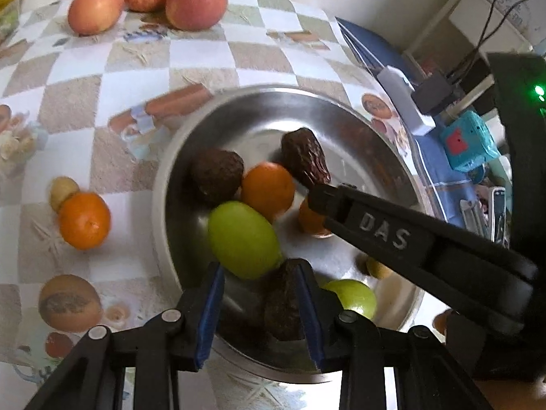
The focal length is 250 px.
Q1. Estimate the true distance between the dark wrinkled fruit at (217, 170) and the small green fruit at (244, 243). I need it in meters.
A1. 0.051 meters

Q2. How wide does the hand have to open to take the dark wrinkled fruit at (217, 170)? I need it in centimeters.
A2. 3.5 centimeters

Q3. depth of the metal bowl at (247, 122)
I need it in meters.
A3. 0.201 meters

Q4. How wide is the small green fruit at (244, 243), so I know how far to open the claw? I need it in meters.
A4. 0.038 meters

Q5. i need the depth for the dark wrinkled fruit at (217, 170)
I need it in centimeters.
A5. 16.0 centimeters

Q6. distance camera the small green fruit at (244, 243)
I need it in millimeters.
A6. 143 millimeters

